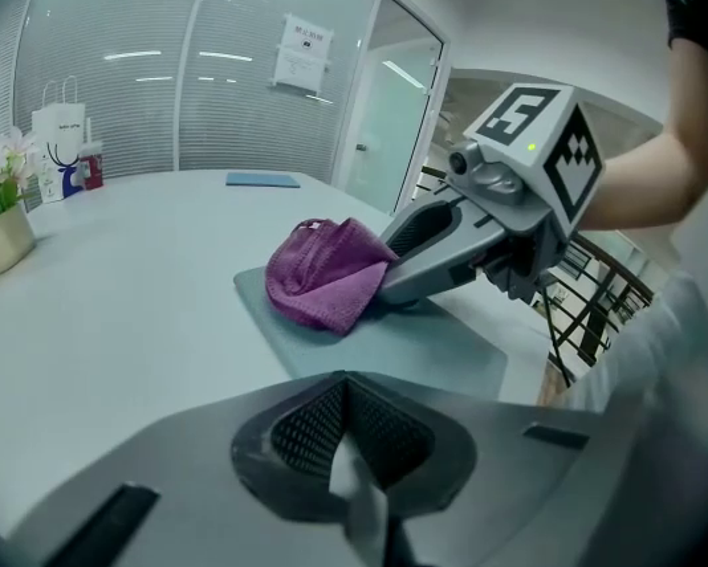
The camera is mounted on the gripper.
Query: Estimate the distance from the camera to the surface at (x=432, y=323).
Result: Depth: 175 mm.
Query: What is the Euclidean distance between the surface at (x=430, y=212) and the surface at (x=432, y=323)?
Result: roughly 99 mm
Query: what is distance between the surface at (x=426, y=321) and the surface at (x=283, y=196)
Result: 423 mm or so.
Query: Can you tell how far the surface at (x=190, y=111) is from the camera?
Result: The camera is 644 mm from the surface at (x=190, y=111).
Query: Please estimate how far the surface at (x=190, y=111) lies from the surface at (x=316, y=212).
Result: Straight line: 1120 mm.
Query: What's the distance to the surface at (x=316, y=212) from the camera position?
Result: The camera is 382 mm from the surface at (x=316, y=212).
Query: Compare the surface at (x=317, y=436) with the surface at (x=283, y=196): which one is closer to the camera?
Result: That would be the surface at (x=317, y=436).
